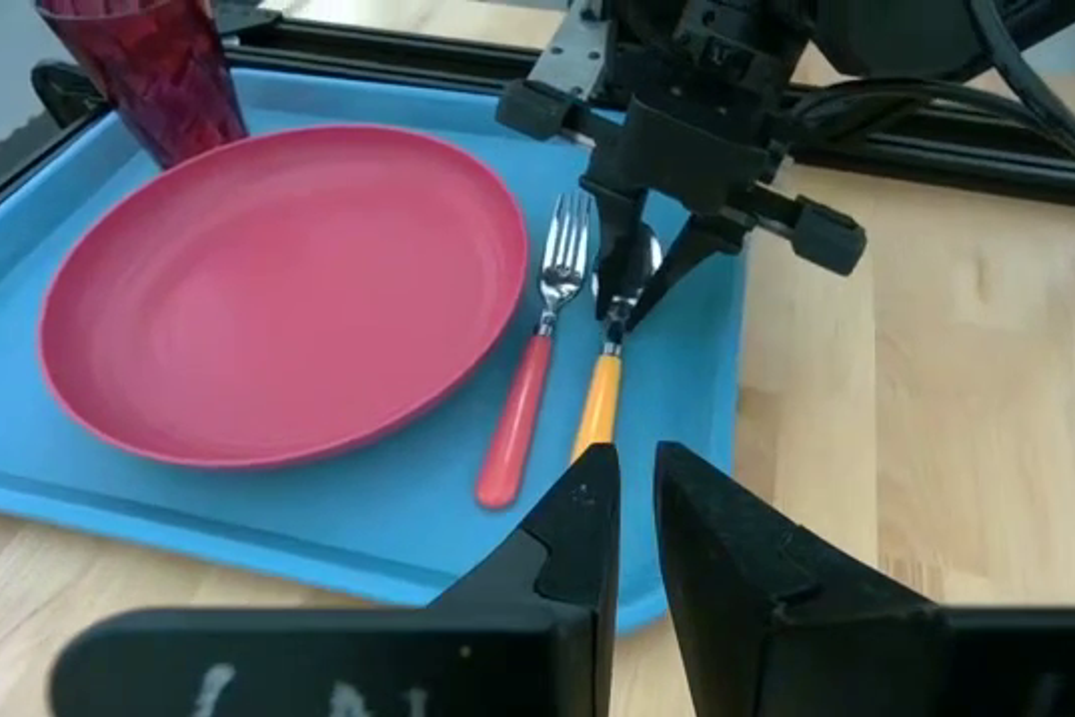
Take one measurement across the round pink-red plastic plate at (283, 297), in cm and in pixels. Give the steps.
Actual size ≈ 24.4 cm
Edges: (43, 358), (524, 237)
Size in the image = sqrt((524 - 43)^2 + (358 - 237)^2) = 496 px
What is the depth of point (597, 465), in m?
0.095
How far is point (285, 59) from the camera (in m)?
0.516
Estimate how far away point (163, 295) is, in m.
0.369
